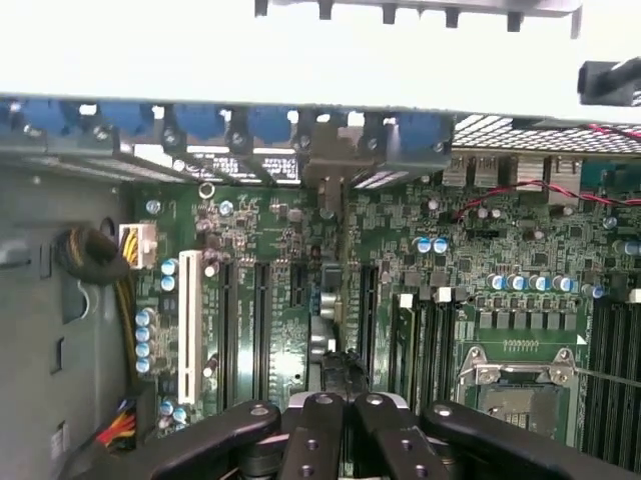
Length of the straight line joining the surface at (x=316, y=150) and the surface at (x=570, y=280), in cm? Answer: Approx. 19.2 centimetres
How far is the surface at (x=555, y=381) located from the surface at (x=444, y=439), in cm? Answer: Approx. 18.4 centimetres
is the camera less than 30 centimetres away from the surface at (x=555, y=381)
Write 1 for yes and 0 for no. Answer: 1
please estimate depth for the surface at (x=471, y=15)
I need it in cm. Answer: Approx. 24.4 centimetres
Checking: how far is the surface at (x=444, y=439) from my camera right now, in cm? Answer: Approx. 9.5 centimetres
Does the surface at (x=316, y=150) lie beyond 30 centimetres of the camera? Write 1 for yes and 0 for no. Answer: 0
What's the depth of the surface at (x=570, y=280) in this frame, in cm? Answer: Approx. 23.1 centimetres
